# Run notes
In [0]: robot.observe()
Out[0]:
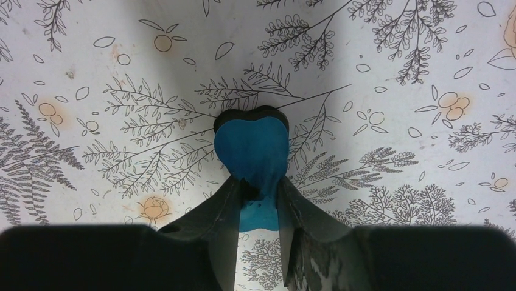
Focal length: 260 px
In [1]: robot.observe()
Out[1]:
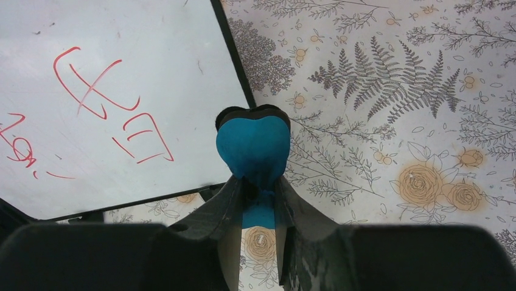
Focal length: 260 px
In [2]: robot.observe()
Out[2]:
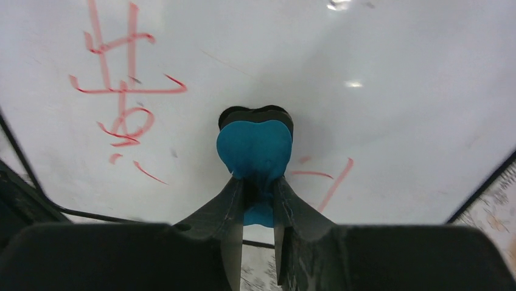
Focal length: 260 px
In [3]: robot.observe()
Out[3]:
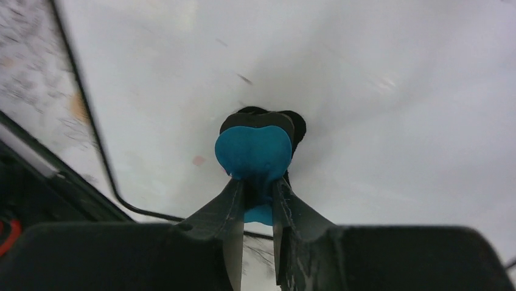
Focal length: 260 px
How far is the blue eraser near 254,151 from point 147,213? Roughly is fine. About 0.13 metres
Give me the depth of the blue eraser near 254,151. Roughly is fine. About 0.12 metres
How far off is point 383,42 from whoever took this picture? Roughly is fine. About 0.12 metres
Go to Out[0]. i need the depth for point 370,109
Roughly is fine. About 0.14 metres
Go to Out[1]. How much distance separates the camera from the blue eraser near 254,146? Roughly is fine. About 0.12 metres
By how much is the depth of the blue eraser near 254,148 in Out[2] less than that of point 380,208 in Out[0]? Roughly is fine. 0.05 metres
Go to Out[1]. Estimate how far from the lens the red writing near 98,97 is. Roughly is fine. About 0.20 metres
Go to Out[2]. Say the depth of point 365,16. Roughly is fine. About 0.12 metres
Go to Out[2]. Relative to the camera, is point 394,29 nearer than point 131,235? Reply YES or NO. NO
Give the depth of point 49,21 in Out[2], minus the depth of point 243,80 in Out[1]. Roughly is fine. -0.07 metres
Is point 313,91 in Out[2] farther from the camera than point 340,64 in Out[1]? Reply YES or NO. NO
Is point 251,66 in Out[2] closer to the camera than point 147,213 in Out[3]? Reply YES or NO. YES
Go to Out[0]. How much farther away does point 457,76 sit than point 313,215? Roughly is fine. About 0.04 metres
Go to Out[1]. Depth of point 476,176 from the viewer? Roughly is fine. About 0.25 metres
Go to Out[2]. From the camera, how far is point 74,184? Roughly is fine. About 0.19 metres
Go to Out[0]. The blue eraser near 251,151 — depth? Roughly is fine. About 0.13 metres
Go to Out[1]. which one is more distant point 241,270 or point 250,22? Point 250,22
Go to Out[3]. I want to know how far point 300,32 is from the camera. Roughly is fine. About 0.12 metres
